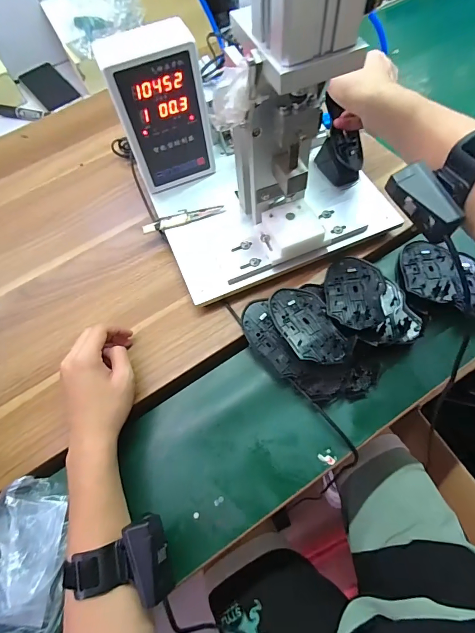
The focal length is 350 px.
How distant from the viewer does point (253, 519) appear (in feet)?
1.250

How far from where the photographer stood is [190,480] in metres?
0.398

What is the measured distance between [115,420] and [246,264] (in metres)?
0.238

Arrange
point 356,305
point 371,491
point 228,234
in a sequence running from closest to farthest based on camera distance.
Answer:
point 356,305
point 228,234
point 371,491

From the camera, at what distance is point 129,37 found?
39.8 cm

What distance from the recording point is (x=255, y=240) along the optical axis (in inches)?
18.11

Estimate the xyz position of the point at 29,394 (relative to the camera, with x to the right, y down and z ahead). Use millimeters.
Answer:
(-252, 95, 423)

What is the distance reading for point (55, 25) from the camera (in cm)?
72.0

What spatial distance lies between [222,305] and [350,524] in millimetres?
403

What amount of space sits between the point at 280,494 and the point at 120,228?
436 mm

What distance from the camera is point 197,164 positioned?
1.683 feet

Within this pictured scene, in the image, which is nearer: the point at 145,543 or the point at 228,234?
the point at 145,543

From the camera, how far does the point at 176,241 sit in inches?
19.12

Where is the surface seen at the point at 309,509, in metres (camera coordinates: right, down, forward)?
(0.200, 0.540, 0.977)

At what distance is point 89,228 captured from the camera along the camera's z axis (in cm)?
60.2

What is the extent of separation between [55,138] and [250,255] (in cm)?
54.7

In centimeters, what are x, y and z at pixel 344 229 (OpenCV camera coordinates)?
(14.1, -11.4, 46.0)

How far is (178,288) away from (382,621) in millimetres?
514

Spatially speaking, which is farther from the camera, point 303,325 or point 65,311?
point 65,311

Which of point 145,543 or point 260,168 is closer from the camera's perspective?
point 145,543

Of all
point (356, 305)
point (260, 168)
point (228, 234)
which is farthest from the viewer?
point (228, 234)

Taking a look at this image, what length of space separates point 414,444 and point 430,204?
24.32 inches

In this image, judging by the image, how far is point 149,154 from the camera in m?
0.475
